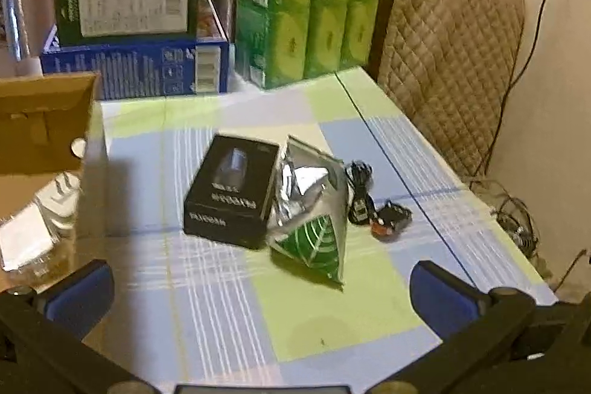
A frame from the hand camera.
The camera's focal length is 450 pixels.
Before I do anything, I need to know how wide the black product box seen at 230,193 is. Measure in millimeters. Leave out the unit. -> 81
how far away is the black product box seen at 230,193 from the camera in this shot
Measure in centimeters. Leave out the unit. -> 44.6
